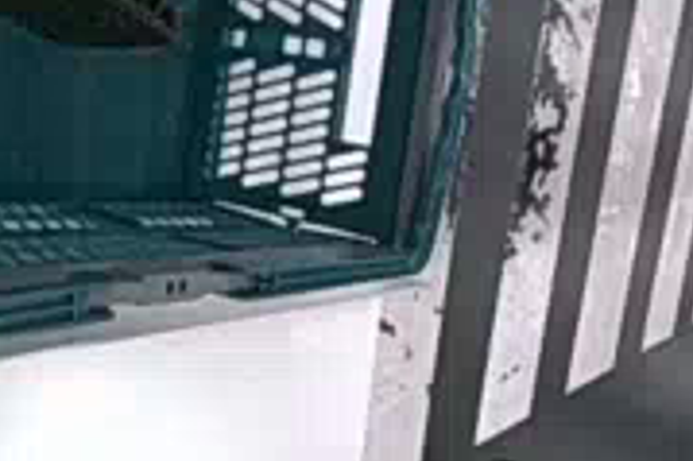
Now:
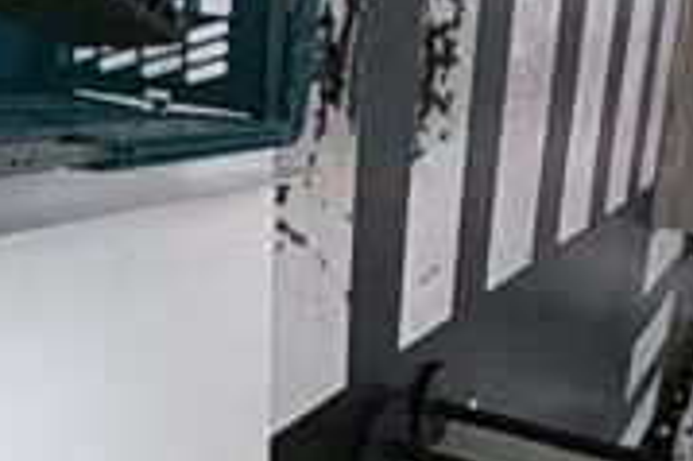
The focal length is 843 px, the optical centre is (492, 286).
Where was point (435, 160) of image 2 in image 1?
[527, 260]
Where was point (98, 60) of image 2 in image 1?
[241, 176]
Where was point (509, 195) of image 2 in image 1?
[596, 299]
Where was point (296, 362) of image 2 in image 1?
[375, 452]
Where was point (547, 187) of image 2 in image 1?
[635, 293]
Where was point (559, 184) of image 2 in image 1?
[647, 290]
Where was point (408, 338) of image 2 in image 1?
[484, 435]
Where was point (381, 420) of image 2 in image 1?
out of view
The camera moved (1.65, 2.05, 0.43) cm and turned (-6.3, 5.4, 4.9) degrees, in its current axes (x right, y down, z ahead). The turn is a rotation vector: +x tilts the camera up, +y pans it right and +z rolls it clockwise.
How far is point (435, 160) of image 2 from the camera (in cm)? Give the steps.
Match in image 1: (527, 260)
Lens distortion: small
With the camera's turn undone = (527, 260) rotated by (6.3, -5.4, -4.9) degrees = (441, 167)
Shift in y = 167 - 160 = 7 px, too small to triangulate
Depth by eye ≈ 271.7 cm
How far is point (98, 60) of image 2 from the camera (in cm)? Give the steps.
Match in image 1: (241, 176)
Lens distortion: small
With the camera's turn undone = (241, 176) rotated by (6.3, -5.4, -4.9) degrees = (133, 101)
Shift in y = 101 - 60 = 41 px
Pixels from centre = 101 - 286 = -185 px
Depth = (focal length × move down - pixels from centre × move ahead) / shift = (843 × 2.05 - (-185) × 0.43) / 41 = (1728.15 - (-79.55)) / 41 = 1807.7 / 41 = 44.1 cm
